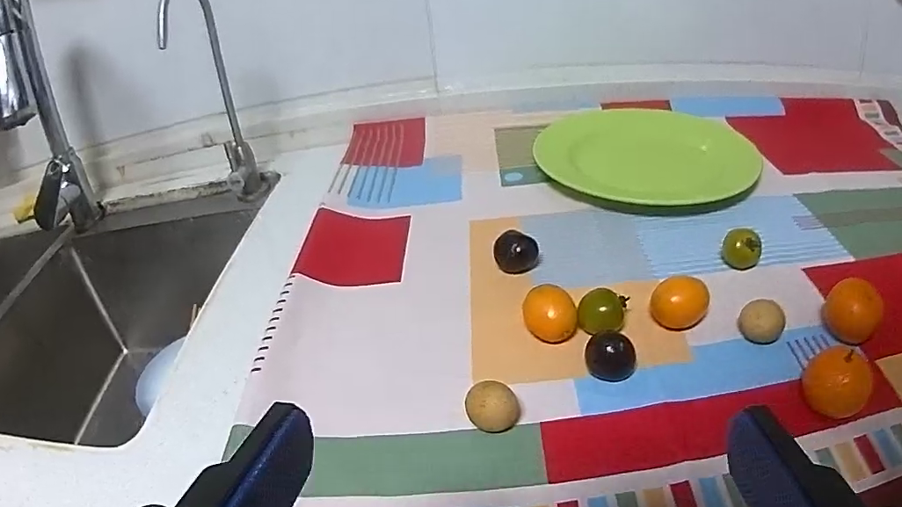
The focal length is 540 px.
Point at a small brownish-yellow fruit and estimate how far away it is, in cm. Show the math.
Location: (493, 406)
Endpoints: (464, 406), (520, 406)
Span in pixels = 520 - 464 = 56 px
True span ≈ 2.7 cm
Depth = focal length · true span / span in pixels = 540 · 2.7 / 56 = 26.0 cm
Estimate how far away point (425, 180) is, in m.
0.51
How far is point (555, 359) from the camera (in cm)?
30.4
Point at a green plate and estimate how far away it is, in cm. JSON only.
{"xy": [621, 155], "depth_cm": 51.8}
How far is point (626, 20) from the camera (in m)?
0.58
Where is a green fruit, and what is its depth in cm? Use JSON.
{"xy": [743, 243], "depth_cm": 35.1}
